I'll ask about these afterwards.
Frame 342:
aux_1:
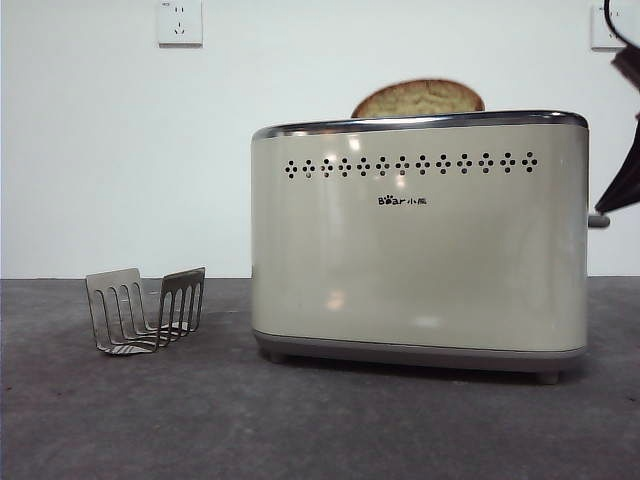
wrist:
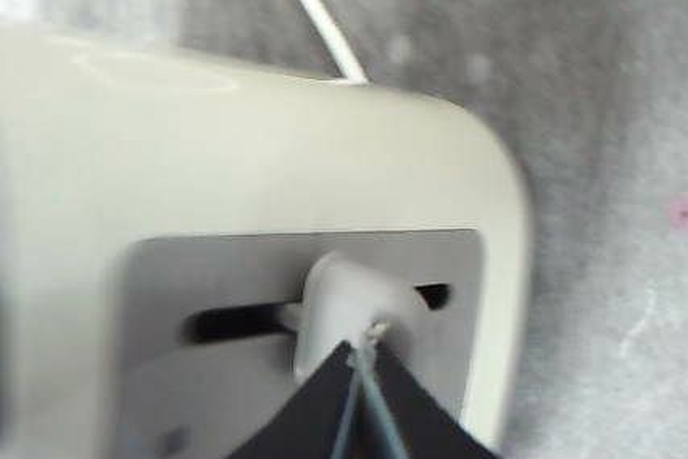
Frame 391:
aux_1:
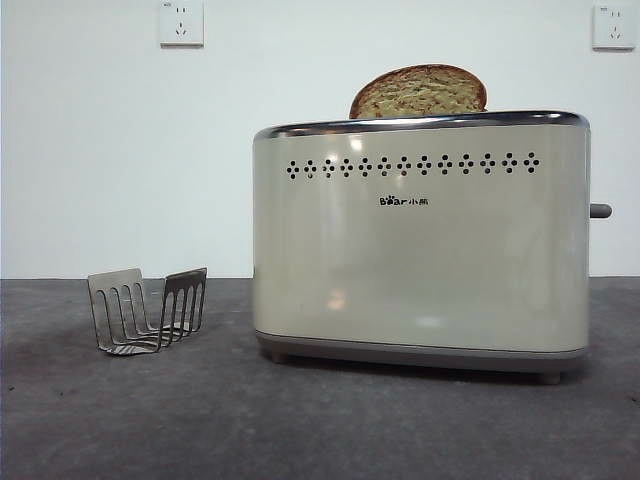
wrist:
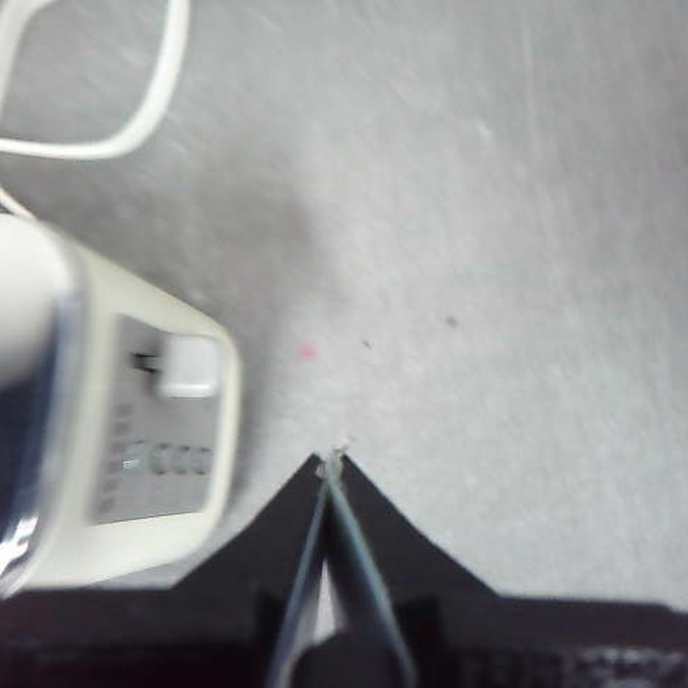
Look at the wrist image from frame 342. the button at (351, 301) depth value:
0.142 m
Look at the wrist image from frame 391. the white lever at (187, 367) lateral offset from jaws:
left: 0.063 m
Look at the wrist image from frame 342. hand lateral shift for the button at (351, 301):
left: 0.004 m
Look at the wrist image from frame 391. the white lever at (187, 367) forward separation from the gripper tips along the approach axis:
0.130 m
